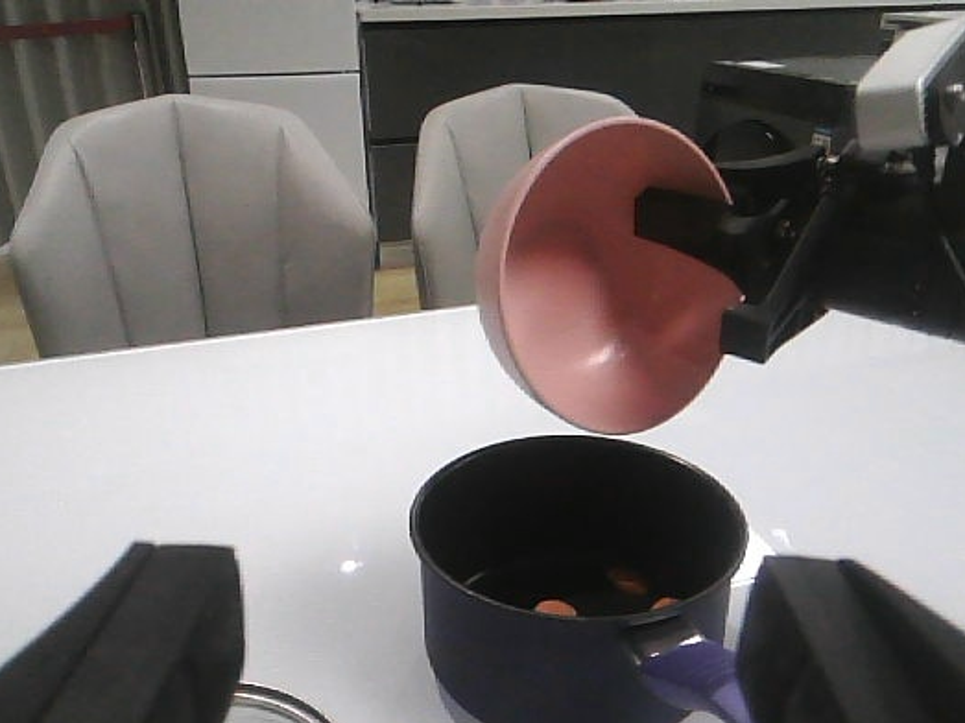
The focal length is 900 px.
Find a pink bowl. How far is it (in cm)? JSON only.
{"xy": [602, 318], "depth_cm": 43.1}
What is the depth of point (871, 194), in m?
0.350
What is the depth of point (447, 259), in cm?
132.9
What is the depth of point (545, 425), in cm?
73.9
